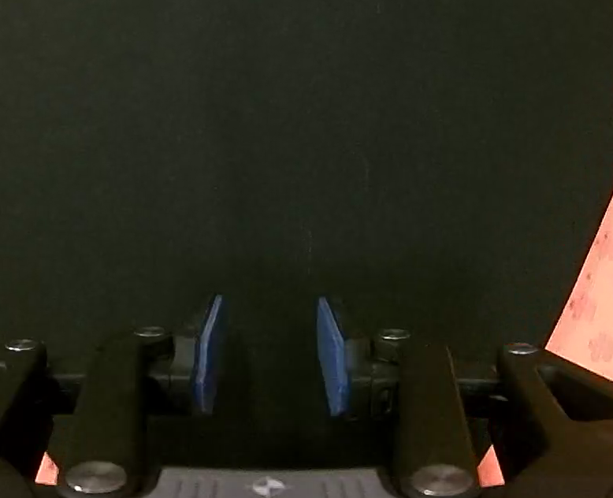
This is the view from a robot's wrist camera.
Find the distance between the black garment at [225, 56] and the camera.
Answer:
27.1cm
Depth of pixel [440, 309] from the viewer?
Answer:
21.8cm
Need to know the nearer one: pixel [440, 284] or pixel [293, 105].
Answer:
Pixel [440, 284]
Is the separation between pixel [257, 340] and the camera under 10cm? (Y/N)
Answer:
N
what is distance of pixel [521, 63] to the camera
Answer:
24.5cm
